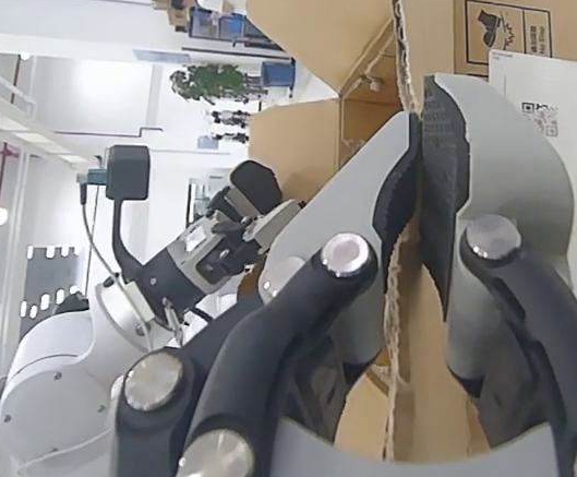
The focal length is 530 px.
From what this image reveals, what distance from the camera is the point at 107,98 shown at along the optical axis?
26.685 feet

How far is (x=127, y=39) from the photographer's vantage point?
270.74 inches

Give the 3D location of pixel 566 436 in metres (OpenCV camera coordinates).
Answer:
(0.032, 0.024, 0.062)

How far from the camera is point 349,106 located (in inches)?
18.09

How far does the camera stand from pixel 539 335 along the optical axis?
7.2cm

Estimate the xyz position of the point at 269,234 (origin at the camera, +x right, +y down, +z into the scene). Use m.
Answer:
(-0.016, -0.005, 0.455)

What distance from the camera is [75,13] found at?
6.752 m

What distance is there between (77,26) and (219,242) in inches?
285.75

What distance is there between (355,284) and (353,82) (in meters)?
0.380

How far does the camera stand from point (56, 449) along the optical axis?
489 millimetres

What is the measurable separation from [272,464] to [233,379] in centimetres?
1.1

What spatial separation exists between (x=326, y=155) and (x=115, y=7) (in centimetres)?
727.1

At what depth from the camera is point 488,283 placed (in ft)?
0.267

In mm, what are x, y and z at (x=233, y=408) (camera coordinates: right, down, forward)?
(-6, 20, 73)

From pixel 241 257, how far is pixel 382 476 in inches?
15.88

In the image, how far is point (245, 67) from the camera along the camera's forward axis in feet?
23.619

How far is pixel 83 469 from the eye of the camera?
51.0 centimetres

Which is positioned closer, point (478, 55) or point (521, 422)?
point (521, 422)

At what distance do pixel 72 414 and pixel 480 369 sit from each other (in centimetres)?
44.4
